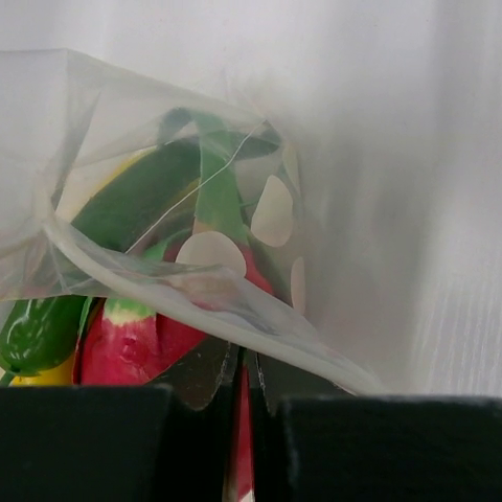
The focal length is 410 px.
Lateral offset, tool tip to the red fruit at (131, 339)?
left: 4.0 cm
